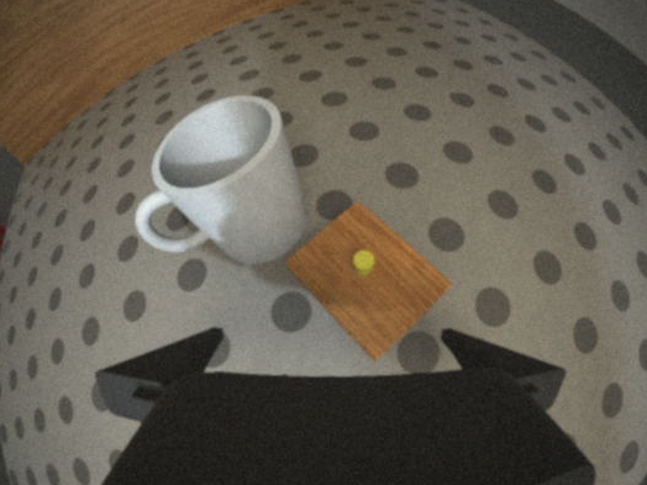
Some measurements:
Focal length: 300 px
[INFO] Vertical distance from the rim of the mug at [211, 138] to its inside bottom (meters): 0.08
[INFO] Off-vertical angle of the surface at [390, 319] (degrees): 90
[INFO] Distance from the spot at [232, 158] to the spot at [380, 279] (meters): 0.13
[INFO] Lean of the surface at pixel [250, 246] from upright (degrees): 2
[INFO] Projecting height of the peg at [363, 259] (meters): 0.01
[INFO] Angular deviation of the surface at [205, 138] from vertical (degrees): 1
